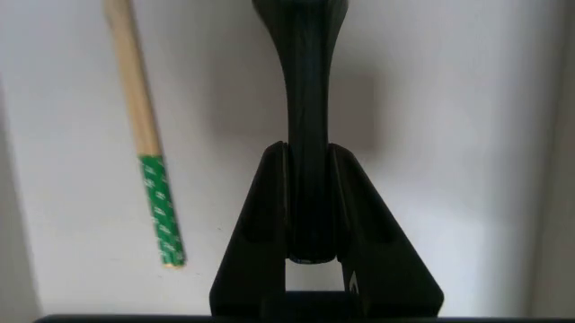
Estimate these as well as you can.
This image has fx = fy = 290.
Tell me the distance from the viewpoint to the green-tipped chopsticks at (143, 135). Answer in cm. about 18.1cm
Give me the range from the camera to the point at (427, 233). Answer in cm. about 17.6cm
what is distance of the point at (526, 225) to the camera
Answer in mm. about 168mm
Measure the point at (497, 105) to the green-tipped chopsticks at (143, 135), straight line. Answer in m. about 0.206m
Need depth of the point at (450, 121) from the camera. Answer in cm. about 16.2cm
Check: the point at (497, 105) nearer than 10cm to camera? no
